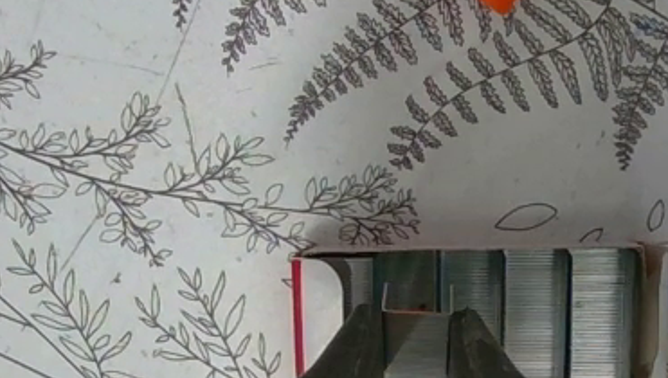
Range to point (613, 314)? [centimeters] Answer in JSON.
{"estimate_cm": 15.0}
Depth of point (443, 290) from the viewer? [centimeters] Answer in JSON.
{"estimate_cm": 15.4}
Depth reading at point (413, 26)? [centimeters] Answer in JSON.
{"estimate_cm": 15.2}
How far from the camera would you say point (496, 114) is? [centimeters] Answer in JSON.
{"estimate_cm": 15.2}
I want to know how far point (622, 18) is from point (496, 114). [centimeters] Answer in JSON.
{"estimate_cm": 3.0}
Find the distance between point (622, 18) and the camera. [centimeters] Answer in JSON.
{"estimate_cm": 14.6}
Distance of point (602, 144) from the lens? [centimeters] Answer in JSON.
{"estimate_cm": 15.0}
Quick one: depth of point (553, 62)? [centimeters] Answer in JSON.
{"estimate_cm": 14.9}
